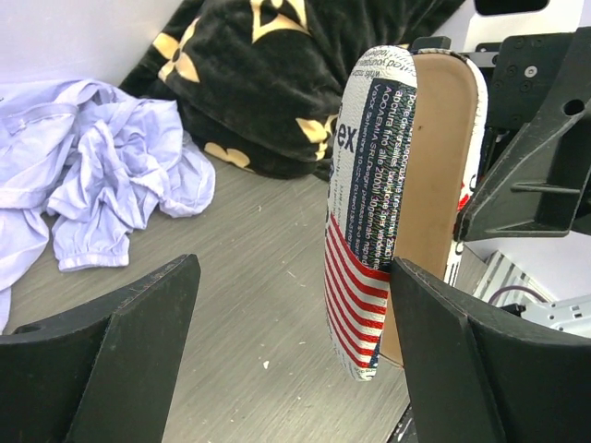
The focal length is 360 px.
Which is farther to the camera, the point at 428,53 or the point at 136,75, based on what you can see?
the point at 136,75

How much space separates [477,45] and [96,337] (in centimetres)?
26.1

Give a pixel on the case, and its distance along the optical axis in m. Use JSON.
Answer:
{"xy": [370, 212], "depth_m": 0.139}

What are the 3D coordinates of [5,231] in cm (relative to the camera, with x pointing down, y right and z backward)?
(1.1, -37.1, -45.6)

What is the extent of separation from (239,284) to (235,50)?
370 millimetres

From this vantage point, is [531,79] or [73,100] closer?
[531,79]

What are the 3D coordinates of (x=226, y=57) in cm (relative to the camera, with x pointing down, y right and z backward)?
(-26.5, -11.1, -57.6)

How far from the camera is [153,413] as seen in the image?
0.337ft

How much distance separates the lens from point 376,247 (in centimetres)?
14.3

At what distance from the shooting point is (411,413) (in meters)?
0.533

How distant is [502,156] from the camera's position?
168 millimetres

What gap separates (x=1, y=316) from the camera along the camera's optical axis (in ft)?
1.360

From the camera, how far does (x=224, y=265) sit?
0.567 metres

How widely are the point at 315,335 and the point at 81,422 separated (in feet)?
1.655

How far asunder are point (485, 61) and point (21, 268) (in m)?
0.533

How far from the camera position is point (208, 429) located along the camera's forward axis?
43.4 cm

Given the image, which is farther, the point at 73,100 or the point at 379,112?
the point at 73,100

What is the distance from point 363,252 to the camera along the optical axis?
0.146 m
